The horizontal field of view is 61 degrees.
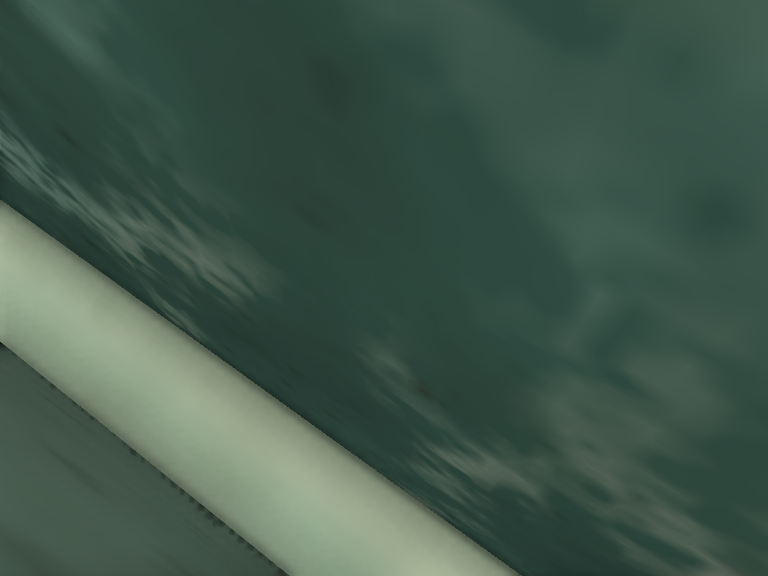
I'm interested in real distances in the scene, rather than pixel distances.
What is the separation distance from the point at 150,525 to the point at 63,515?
0.08 metres

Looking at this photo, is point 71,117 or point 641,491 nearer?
point 641,491

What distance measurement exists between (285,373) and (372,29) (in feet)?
1.10

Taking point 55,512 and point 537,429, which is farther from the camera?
point 537,429

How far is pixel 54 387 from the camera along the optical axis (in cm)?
52.7

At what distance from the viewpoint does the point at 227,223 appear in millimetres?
252

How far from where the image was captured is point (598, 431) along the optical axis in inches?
7.49

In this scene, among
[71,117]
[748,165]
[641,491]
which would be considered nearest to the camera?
[748,165]

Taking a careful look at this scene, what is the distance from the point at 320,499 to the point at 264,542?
52mm

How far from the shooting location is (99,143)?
0.899ft

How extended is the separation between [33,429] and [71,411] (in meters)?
0.21

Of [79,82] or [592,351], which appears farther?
[79,82]

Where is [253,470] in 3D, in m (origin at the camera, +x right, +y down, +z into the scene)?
(-0.105, 0.147, 0.519)

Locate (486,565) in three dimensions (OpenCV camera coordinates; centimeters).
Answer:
(7.7, 20.9, 48.6)

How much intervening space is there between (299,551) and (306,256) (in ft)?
1.12

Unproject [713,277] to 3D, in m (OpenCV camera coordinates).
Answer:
(0.056, -0.002, 0.110)

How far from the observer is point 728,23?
2.98 inches

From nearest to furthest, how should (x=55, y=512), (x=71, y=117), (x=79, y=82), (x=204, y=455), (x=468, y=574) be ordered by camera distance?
(x=55, y=512)
(x=79, y=82)
(x=71, y=117)
(x=468, y=574)
(x=204, y=455)

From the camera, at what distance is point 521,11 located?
9.2cm

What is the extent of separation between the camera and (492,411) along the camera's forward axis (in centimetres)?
23.4

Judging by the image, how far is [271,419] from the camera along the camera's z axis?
1.763 ft

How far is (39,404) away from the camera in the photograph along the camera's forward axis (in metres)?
0.32

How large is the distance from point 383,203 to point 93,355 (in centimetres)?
48.3
